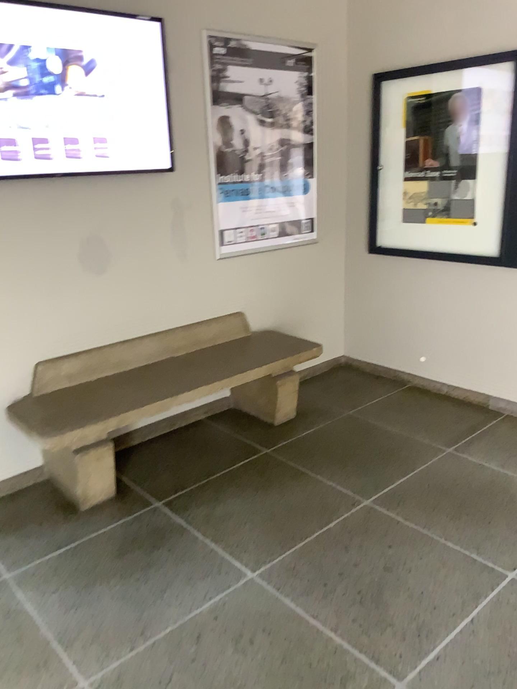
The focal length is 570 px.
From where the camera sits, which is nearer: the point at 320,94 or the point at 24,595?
the point at 24,595

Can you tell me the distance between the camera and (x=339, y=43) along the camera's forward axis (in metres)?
3.73

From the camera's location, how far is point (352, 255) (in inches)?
164

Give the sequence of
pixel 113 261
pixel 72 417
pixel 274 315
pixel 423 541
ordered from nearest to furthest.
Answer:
pixel 423 541, pixel 72 417, pixel 113 261, pixel 274 315

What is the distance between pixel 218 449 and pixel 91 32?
2.14m

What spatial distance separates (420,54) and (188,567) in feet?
10.0

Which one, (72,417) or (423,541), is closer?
(423,541)

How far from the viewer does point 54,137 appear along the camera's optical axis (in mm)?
2637

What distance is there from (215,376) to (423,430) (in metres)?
1.23

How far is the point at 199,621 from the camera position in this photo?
197 centimetres

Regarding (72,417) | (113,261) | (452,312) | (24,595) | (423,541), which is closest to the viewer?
(24,595)

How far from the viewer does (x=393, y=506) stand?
2564mm

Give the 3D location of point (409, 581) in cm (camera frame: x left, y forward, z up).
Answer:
(-56, 211, -90)

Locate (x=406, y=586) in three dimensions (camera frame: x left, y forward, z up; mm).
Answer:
(-540, 2080, -905)

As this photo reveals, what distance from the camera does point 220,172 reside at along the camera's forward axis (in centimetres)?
335

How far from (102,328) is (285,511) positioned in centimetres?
135

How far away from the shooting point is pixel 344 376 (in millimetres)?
4109

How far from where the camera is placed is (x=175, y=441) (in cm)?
321

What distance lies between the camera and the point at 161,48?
2895 mm

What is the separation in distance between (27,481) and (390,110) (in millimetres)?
3015

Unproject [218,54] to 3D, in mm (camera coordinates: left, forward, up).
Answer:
(217, 3174, 1565)

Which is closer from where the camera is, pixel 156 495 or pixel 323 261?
pixel 156 495

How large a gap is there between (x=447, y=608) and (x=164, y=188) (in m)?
2.39
